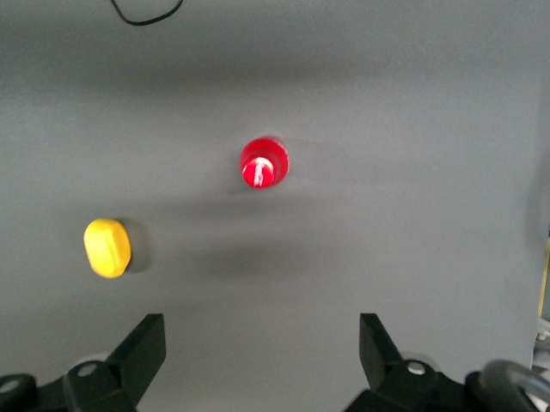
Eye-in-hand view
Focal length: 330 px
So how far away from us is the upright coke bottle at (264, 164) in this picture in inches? about 10.4 inches
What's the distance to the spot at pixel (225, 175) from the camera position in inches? about 17.7 inches
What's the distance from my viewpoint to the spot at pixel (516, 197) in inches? about 18.0 inches
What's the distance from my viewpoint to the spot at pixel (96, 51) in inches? about 16.4 inches
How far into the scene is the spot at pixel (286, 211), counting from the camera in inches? about 18.2 inches
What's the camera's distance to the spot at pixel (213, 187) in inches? about 17.9 inches
